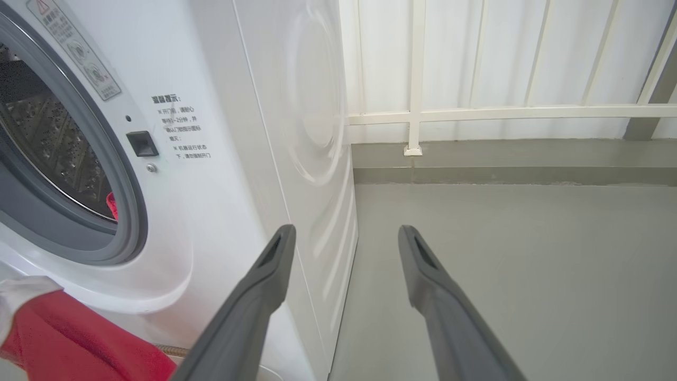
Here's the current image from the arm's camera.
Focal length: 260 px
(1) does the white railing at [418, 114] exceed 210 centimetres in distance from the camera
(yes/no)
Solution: no
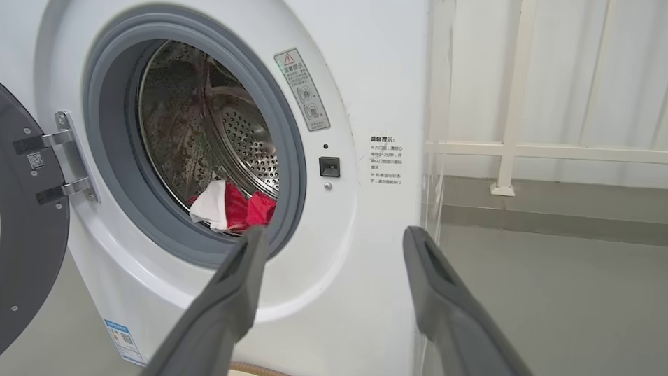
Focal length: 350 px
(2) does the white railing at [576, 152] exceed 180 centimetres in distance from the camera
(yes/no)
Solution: no
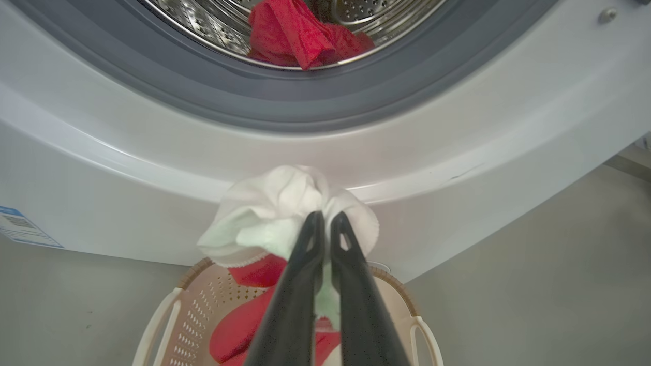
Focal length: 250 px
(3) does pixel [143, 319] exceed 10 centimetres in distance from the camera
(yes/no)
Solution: yes
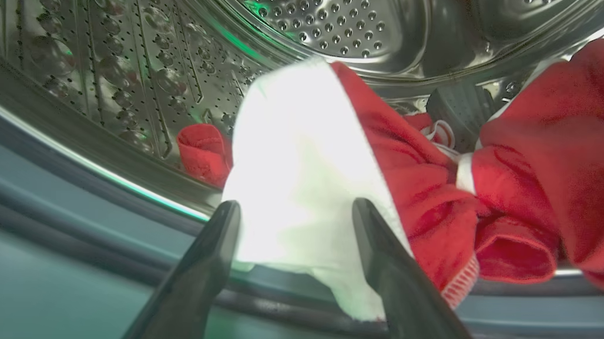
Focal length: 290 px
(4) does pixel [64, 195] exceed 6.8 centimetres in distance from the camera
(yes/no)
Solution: yes
